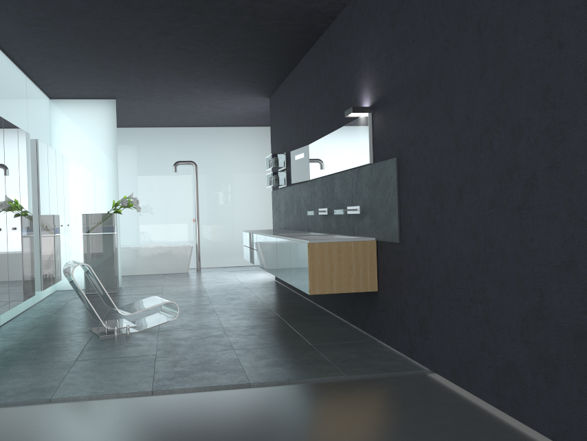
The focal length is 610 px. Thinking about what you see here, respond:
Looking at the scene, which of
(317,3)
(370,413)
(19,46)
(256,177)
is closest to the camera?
(370,413)

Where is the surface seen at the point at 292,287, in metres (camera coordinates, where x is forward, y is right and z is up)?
(10.93, -0.02, -1.20)

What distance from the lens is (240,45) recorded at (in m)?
8.64

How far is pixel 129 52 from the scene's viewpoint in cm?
879

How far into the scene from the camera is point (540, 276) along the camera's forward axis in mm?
3619

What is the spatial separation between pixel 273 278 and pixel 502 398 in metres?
9.09

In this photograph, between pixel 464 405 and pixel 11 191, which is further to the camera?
pixel 11 191

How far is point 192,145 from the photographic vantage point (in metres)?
16.2

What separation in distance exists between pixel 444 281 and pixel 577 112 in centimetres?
195

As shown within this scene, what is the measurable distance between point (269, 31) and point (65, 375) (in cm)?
503

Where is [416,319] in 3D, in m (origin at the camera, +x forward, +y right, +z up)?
(5.44, 1.09, -0.88)

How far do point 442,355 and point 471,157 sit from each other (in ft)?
5.38

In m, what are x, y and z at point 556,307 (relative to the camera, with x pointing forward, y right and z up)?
(3.48, 1.48, -0.49)

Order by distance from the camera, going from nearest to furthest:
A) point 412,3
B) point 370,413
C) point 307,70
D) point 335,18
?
point 370,413 → point 412,3 → point 335,18 → point 307,70

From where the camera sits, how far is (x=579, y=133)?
325 centimetres

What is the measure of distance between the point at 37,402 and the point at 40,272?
456 centimetres

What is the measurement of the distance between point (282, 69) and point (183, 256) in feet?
21.0

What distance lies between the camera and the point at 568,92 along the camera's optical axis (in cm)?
332

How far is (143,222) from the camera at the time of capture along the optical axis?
15907mm

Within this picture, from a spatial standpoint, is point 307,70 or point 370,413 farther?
point 307,70

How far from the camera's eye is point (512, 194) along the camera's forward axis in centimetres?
388

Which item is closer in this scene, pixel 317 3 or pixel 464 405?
pixel 464 405

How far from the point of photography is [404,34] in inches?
217
